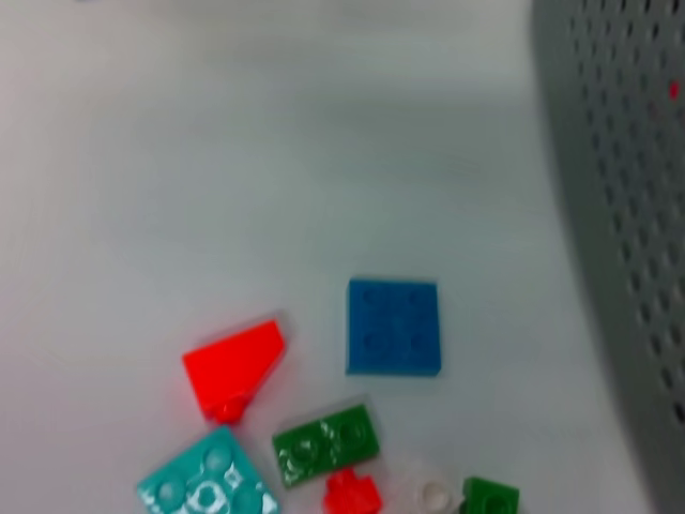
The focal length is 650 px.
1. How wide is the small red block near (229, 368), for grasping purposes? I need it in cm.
2.6
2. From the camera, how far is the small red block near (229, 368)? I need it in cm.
19.8
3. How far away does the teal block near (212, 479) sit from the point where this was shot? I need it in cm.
19.0
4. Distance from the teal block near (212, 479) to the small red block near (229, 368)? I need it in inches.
1.3
